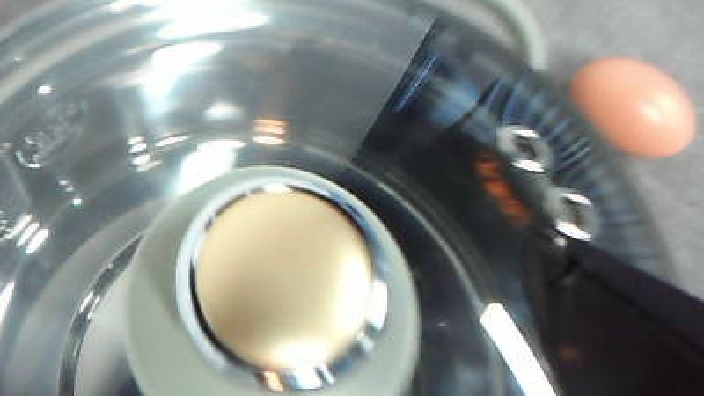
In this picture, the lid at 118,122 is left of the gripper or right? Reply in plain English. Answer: Looks like left.
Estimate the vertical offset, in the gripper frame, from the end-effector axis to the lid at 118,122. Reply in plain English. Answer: Move the gripper 0.039 m down.
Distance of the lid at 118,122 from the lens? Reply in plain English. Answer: Estimated at 0.283 m.
